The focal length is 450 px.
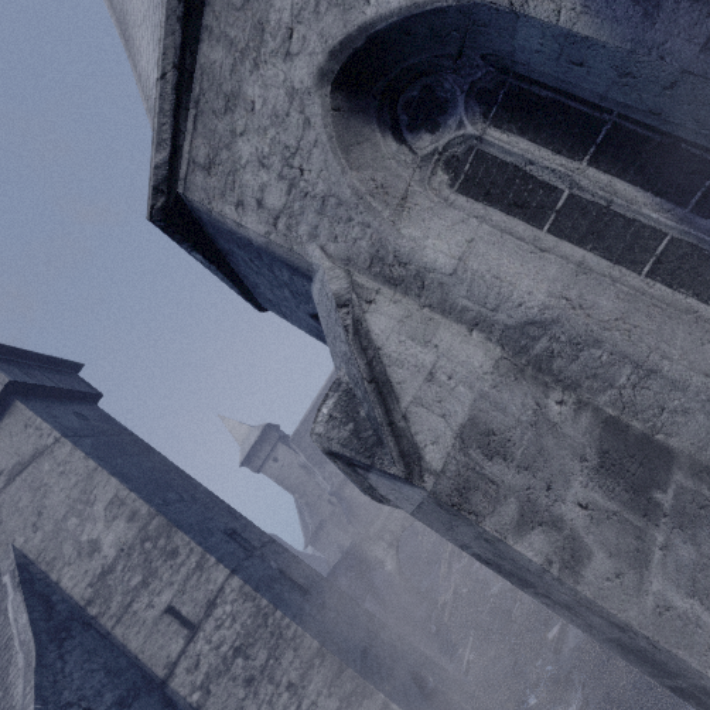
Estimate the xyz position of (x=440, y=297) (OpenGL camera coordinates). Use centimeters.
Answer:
(58, 40, -309)

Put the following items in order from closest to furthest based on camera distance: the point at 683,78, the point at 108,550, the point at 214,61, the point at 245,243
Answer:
the point at 683,78
the point at 214,61
the point at 245,243
the point at 108,550

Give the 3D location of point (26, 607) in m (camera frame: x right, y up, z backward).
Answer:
(-6.73, -5.11, -9.48)

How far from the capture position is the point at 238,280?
5.29m

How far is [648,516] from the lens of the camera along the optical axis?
2.70 meters

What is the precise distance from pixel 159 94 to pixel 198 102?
0.28m

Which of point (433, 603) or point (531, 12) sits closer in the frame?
point (531, 12)

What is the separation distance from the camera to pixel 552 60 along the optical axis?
2450mm

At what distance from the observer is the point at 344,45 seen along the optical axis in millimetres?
2627

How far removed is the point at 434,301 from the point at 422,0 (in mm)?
1770

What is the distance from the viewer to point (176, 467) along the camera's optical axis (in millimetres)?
13878

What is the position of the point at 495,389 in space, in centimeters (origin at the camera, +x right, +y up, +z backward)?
(90, -21, -297)

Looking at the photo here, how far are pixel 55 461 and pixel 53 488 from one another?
2.02ft

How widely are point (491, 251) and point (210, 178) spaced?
220cm

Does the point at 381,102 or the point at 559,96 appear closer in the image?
the point at 559,96

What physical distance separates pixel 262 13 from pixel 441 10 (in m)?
1.18

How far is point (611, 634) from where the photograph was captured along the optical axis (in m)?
2.61

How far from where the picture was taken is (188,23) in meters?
2.90

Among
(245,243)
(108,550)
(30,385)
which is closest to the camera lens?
(245,243)

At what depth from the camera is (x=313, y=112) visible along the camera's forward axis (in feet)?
9.43

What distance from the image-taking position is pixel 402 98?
309cm

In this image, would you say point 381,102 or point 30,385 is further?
point 30,385

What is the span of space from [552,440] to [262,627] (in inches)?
370
